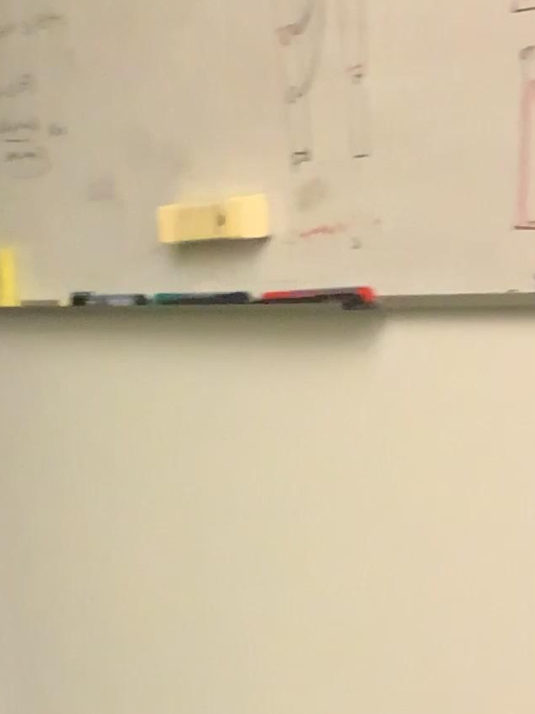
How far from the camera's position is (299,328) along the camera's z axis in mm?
1425

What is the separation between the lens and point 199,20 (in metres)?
1.44

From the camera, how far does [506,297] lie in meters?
1.19

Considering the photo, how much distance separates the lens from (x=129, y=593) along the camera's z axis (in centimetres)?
170

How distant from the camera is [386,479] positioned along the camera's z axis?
1355 millimetres

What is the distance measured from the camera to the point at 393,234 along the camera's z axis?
1.28m

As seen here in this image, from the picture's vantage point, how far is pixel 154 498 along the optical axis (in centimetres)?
164

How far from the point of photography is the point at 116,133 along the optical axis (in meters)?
1.57

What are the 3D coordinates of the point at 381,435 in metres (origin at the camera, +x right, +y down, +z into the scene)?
(0.11, 0.08, 1.35)

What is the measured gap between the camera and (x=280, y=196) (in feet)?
4.54
